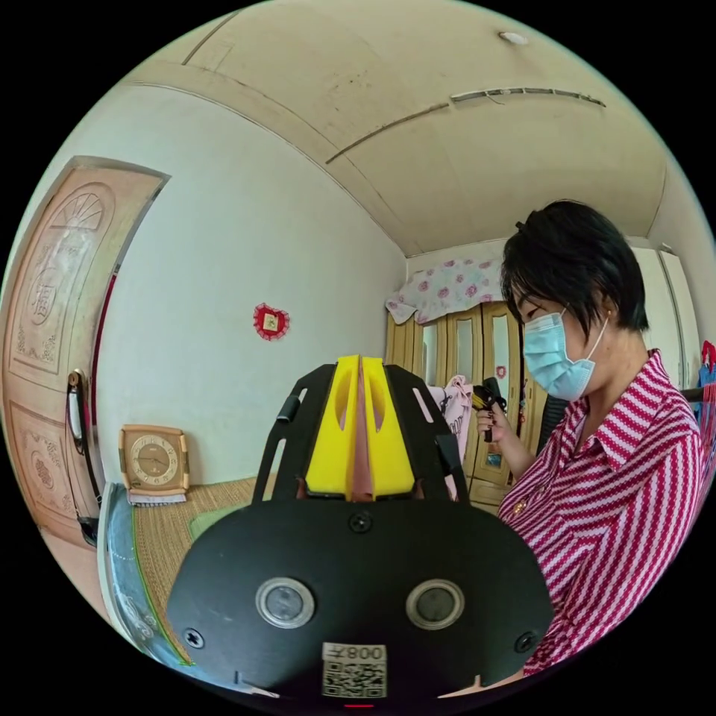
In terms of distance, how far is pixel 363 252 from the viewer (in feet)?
6.88

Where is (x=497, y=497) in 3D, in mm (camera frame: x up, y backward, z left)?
(-1192, -1421, -1211)

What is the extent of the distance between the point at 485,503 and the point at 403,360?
1652 mm

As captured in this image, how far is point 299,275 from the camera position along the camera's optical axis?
145.9 centimetres

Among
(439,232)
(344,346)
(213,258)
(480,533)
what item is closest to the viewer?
(480,533)

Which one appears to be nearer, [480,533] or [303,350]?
[480,533]

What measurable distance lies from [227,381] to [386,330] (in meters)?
1.81

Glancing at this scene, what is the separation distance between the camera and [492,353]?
1.67m

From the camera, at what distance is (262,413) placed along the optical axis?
4.049 feet

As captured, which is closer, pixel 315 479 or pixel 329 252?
pixel 315 479

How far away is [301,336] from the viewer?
149.2 cm

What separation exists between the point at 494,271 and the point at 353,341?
4.861ft

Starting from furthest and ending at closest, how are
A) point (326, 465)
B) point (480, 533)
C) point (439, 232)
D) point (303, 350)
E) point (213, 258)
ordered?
point (439, 232) → point (303, 350) → point (213, 258) → point (326, 465) → point (480, 533)

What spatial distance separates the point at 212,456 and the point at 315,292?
135.6cm

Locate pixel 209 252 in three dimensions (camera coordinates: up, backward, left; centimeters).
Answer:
(64.6, -91.6, 87.6)

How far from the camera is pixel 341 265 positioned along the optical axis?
1.82 metres

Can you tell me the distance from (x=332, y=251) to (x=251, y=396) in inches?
54.74

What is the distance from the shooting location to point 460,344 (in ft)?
6.20

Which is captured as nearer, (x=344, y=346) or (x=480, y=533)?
(x=480, y=533)

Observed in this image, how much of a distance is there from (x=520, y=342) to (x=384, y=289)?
1.61 metres

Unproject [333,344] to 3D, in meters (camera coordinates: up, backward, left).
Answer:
(0.175, -1.759, 0.239)

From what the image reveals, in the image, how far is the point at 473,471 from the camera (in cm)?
162.6

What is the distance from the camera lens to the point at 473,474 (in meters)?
1.62
